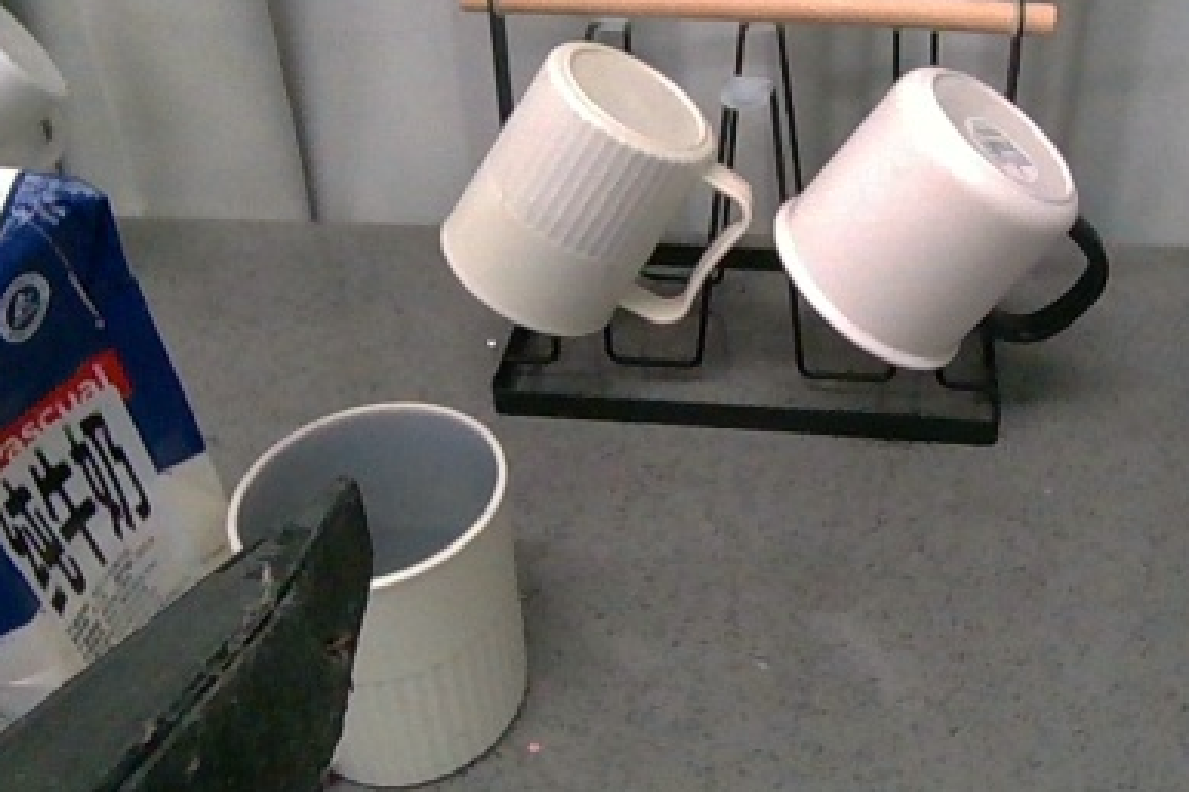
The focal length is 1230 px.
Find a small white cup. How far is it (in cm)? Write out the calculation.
Location: (435, 667)
Endpoints: (331, 417), (482, 751)
Size in pixels = √((482 − 331)² + (751 − 417)²) = 367 px
Actual size ≈ 11.9 cm
Distance = focal length × actual size / size in pixels = 1230 × 11.9 / 367 = 39.9 cm
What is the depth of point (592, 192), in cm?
47.0
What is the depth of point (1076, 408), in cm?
56.1
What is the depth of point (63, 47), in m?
0.656
